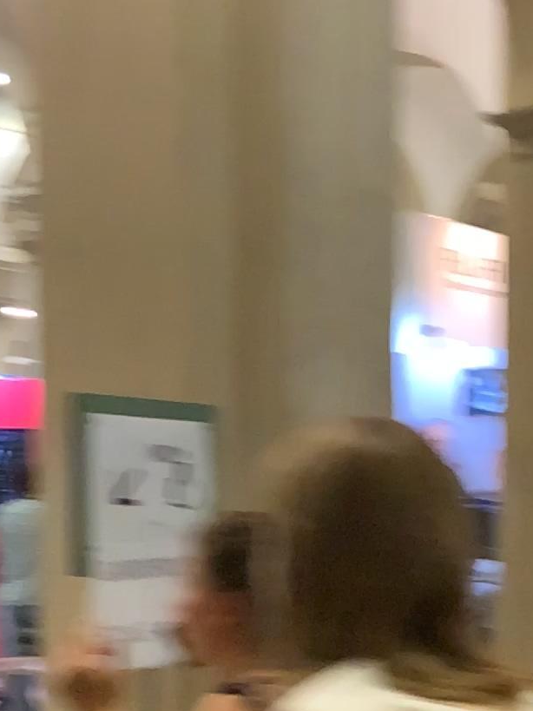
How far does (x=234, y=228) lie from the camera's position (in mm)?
3692

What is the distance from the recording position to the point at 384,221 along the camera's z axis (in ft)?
13.2

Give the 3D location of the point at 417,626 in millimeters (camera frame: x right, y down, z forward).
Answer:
(127, 229, 1155)

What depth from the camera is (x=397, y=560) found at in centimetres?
114

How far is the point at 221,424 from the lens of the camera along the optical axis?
3.59 metres

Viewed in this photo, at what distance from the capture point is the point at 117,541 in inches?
123

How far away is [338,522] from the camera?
1157mm

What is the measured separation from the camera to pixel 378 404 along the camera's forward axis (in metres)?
3.89

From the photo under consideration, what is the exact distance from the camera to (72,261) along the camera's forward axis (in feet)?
12.5

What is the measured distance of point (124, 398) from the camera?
3.34 m
